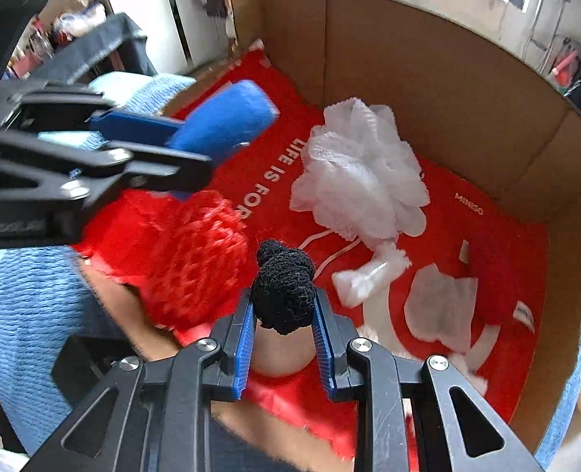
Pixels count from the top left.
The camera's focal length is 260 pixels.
How far is the point at (329, 248) from where the picture was taken?

7.3 in.

Find out if the point at (271, 216) is farther than 20 in from the camera
True or false?

False.

distance from camera to the point at (82, 144)?

10.0 in.

What depth would a depth sensor at the camera report for the point at (269, 196)?

8.2 in.

Report the depth value at the point at (306, 76).

8.7 in.

From this vantage point, how far off is the point at (407, 162)?

5.8 in.

Depth of the point at (205, 340) from the viewer?

3.1 in.

